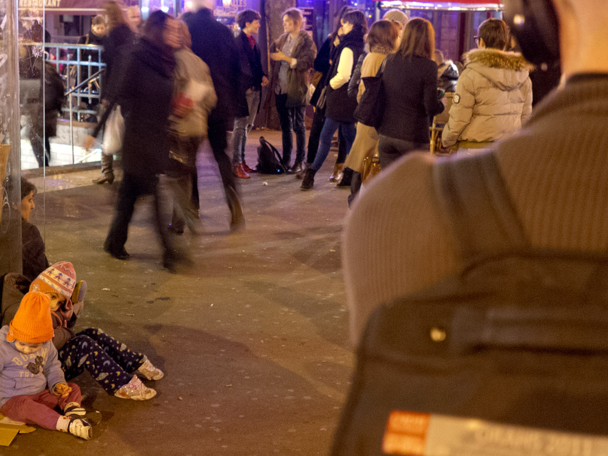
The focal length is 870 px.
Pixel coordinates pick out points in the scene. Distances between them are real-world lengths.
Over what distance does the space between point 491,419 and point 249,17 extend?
30.9ft

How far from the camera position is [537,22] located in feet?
3.76

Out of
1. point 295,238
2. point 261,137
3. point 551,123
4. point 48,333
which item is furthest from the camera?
point 261,137

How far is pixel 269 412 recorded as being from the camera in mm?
3904

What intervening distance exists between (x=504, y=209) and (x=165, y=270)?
211 inches

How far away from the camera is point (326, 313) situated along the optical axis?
5406mm

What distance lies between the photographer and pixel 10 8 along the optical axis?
3.88m

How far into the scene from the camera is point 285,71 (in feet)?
34.2

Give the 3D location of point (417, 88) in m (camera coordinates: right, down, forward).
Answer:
(0.85, -1.04, 6.51)

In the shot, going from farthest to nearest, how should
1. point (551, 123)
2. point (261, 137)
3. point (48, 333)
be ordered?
1. point (261, 137)
2. point (48, 333)
3. point (551, 123)

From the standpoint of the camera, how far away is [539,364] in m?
0.93

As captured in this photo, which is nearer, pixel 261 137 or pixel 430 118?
pixel 430 118

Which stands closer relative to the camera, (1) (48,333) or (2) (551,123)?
(2) (551,123)

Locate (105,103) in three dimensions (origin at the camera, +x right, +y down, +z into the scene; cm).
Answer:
(-149, -93, 640)

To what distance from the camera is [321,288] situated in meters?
5.96

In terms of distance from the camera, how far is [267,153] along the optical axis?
34.6ft

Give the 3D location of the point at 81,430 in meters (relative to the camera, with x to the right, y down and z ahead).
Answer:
(-0.91, 0.83, 3.51)

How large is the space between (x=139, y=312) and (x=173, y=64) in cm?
179

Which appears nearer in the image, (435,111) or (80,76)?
(435,111)

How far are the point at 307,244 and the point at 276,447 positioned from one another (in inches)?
146

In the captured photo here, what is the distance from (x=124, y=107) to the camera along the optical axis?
595 centimetres

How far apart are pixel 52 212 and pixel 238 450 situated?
16.5 ft

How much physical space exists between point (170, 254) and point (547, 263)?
17.8 feet
